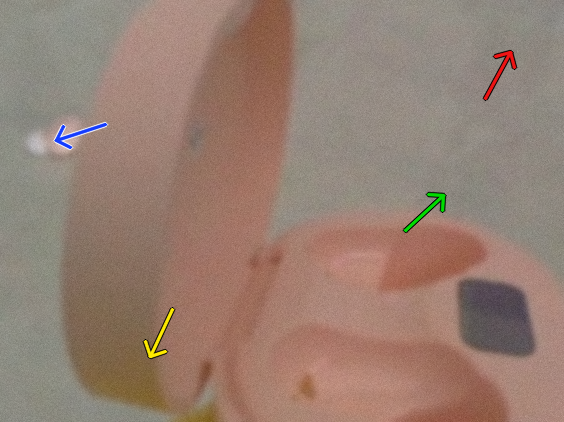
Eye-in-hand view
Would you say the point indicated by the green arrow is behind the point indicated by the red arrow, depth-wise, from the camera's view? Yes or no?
no
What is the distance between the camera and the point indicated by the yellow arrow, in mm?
67 mm
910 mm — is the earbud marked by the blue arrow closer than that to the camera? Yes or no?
yes
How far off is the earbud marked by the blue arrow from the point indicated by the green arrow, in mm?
198 mm
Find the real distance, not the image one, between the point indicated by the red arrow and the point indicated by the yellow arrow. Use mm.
479 mm
